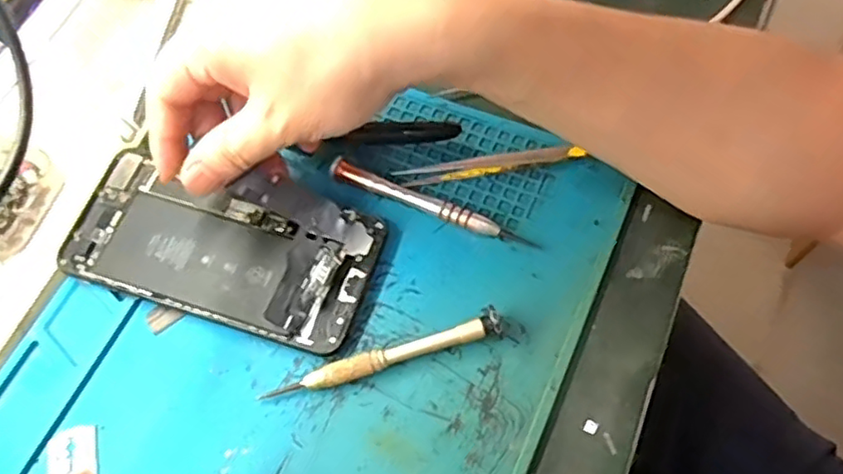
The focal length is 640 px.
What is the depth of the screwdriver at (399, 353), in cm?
29.6
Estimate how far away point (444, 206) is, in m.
0.324
